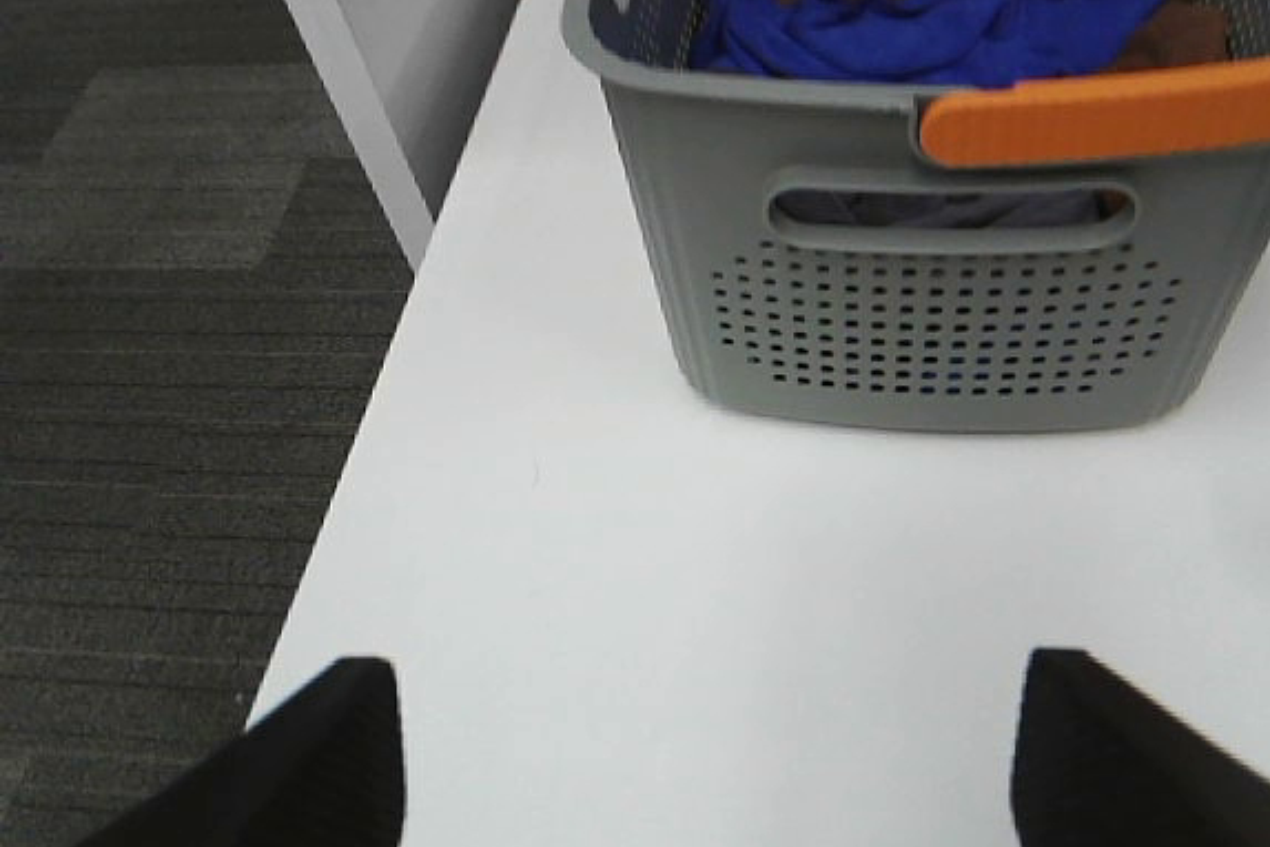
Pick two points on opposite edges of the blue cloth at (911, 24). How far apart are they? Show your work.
True size ~ 21.4 cm
Opposite edges: (703, 24), (1142, 24)
Apparent size = 1142 - 703 = 439 px
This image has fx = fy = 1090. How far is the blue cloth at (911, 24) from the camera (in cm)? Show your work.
Depth = focal length * true size / apparent size = 1090 * 21.4 / 439 = 53.1 cm
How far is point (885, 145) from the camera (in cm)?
33.9
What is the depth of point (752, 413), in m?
0.493
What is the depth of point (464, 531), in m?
0.476
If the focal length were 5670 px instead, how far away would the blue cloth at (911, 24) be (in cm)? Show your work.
Depth = focal length * true size / apparent size = 5670 * 21.4 / 439 = 276.4 cm
